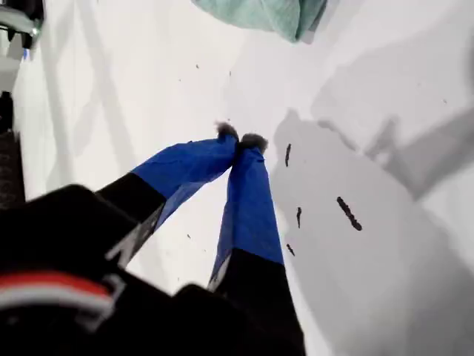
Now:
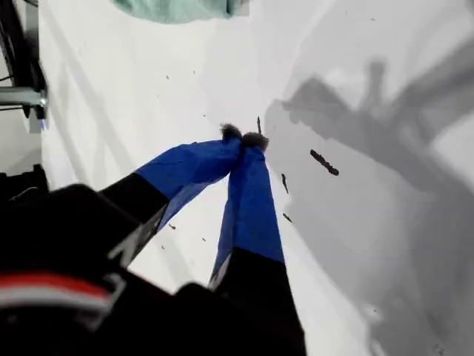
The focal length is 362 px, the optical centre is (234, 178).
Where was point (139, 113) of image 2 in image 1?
[152, 88]
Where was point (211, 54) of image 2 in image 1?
[256, 64]
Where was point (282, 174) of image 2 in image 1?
[299, 208]
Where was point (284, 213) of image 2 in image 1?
[288, 244]
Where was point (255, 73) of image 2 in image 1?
[300, 103]
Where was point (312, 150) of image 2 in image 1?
[339, 198]
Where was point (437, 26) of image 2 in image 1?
out of view
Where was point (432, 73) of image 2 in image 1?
out of view
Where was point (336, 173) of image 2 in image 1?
[359, 228]
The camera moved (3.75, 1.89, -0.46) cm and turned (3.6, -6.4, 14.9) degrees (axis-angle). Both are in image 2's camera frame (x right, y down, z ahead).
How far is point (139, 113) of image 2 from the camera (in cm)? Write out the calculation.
Match in image 1: (152, 88)
Lens distortion: small
With the camera's turn undone = (152, 88) rotated by (-3.6, 6.4, -14.9) degrees = (177, 131)
Parallax in x = 177 - 139 = 38 px
Pixels from centre = 177 - 234 = -57 px
Depth = (focal length * move right - pixels from centre * move ahead) / parallax = (362 * 3.75 - (-57) * (-0.46)) / 38 = (1357.5 - 26.22) / 38 = 1331.28 / 38 = 35.0 cm
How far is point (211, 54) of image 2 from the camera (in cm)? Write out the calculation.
Match in image 1: (256, 64)
Lens distortion: small
With the camera's turn undone = (256, 64) rotated by (-3.6, 6.4, -14.9) degrees = (269, 80)
Parallax in x = 269 - 211 = 58 px
Pixels from centre = 269 - 234 = 35 px
Depth = (focal length * move right - pixels from centre * move ahead) / parallax = (362 * 3.75 - 35 * (-0.46)) / 58 = (1357.5 - (-16.1)) / 58 = 1373.6 / 58 = 23.7 cm
